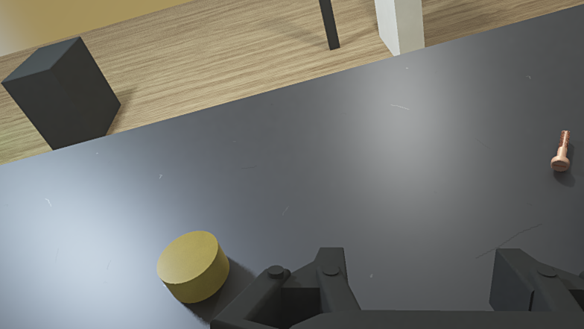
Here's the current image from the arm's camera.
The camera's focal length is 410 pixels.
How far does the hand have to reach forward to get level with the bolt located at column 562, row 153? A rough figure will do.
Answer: 17 cm
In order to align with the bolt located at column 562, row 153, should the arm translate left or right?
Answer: right
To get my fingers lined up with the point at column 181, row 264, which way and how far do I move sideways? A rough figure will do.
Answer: left: 12 cm
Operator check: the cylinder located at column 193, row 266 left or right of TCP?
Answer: left
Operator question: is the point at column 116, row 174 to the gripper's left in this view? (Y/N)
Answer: Y
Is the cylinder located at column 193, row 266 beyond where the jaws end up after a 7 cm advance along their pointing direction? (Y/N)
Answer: Y
